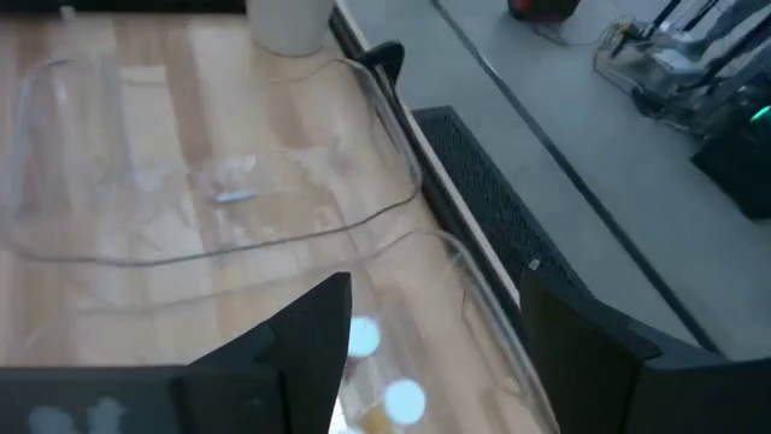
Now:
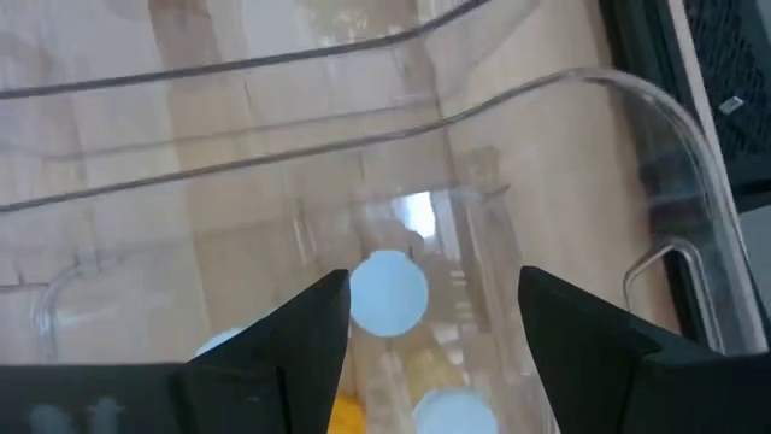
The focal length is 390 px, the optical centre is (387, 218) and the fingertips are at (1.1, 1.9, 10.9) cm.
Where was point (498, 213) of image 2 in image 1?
[407, 318]
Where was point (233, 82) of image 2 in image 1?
[246, 257]
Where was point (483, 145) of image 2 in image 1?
[390, 279]
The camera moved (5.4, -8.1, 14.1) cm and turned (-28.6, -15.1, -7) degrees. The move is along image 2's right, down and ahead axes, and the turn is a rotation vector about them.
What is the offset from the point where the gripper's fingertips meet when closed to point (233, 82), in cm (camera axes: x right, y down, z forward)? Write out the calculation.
Match in image 1: (246, 257)
Lens distortion: small
With the camera's turn undone = (246, 257) rotated by (28.6, 15.1, 7) degrees = (358, 44)
Parallax in x = 358 − 233 = 125 px
Pixels from centre = 358 − 387 = -29 px
Depth = (focal length × move right − pixels from centre × move ahead) / parallax = (390 × 5.4 − (-29) × 14.1) / 125 = (2106 − (-408.9)) / 125 = 2514.9 / 125 = 20.1 cm
Right of the camera = (x − centre x) × depth / focal length = (233 − 387) × 20.1 / 390 = -7.9 cm
Down from the camera = (y − centre y) × depth / focal length = (82 − 218) × 20.1 / 390 = -7.0 cm
Offset = (right, down, depth) − fingertips = (-7.9, -7.0, 20.1) − (1.1, 1.9, 10.9) = (-9.0, -8.9, 9.2) cm
Between the fingers? no
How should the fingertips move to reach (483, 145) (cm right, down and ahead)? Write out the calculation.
Match in image 1: (390, 279)
Lens distortion: small
With the camera's turn undone = (390, 279) rotated by (28.6, 15.1, 7) degrees = (505, 83)
Parallax in y = 83 − 145 = -62 px
Pixels from centre = 83 − 218 = -135 px
Depth = (focal length × move down − pixels from centre × move ahead) / parallax = (390 × (-8.1) − (-135) × 14.1) / (-62) = (-3159 − (-1903.5)) / (-62) = -1255.5 / (-62) = 20.2 cm
Right of the camera = (x − centre x) × depth / focal length = (483 − 387) × 20.2 / 390 = 5.0 cm
Down from the camera = (y − centre y) × depth / focal length = (145 − 218) × 20.2 / 390 = -3.8 cm
Offset = (right, down, depth) − fingertips = (5.0, -3.8, 20.2) − (1.1, 1.9, 10.9) = (3.9, -5.7, 9.3) cm
Between the fingers? no
